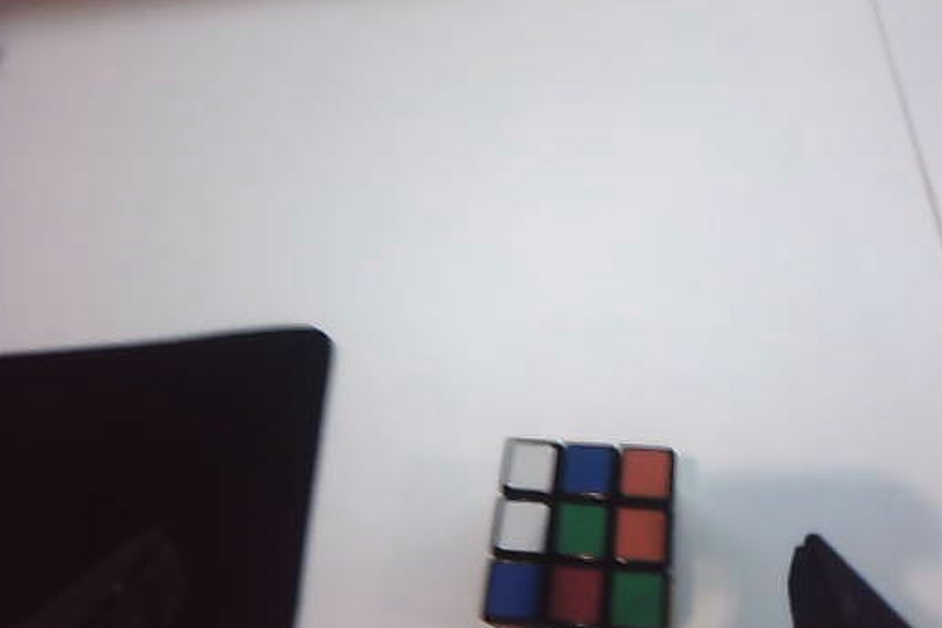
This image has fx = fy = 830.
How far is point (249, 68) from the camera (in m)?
0.484
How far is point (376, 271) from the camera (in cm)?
39.8
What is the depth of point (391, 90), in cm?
46.0
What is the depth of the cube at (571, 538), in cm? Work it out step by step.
True size ≈ 5.7 cm
Edges: (492, 536), (671, 542)
Apparent size = √((671 - 492)² + (542 - 536)²) = 179 px
Distance = focal length × true size / apparent size = 830 × 5.7 / 179 = 26.4 cm
